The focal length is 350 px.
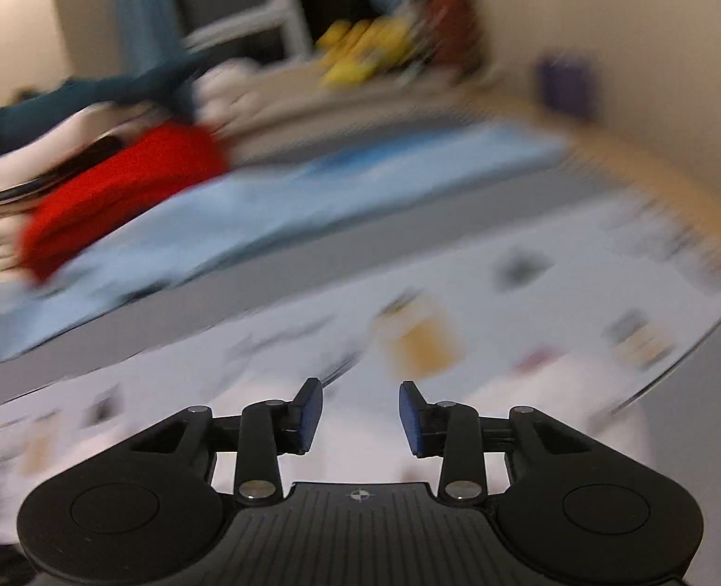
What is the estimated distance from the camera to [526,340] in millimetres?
347

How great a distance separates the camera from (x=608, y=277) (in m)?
0.38

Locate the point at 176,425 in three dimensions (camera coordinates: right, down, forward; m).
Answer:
(-0.048, 0.034, 0.077)

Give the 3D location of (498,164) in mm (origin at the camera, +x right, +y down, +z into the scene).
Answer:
(287, -271, 659)

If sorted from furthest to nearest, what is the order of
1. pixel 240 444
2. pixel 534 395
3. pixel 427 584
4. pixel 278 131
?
1. pixel 278 131
2. pixel 534 395
3. pixel 240 444
4. pixel 427 584

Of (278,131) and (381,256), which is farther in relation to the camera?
(278,131)

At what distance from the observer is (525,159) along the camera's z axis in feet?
2.18

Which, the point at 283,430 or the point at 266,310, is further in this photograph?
the point at 266,310

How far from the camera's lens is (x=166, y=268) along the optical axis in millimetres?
589

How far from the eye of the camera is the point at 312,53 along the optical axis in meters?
1.64

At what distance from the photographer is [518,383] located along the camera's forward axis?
0.31 metres

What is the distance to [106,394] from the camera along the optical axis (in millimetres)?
414

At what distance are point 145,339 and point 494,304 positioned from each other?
524 mm

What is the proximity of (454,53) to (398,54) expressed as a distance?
0.662ft

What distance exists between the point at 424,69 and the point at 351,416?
1.25 m

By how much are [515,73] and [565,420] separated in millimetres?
1255

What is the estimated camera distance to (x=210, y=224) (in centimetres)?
58.8

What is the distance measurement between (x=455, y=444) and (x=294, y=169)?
2.971 ft

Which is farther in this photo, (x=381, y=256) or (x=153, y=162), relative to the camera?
(x=153, y=162)

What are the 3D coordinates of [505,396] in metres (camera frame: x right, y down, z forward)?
(0.140, 0.098, 0.306)

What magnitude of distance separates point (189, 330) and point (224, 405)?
6.65 inches

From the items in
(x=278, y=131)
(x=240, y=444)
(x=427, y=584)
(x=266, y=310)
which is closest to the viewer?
(x=427, y=584)

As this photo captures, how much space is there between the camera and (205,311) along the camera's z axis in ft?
1.66
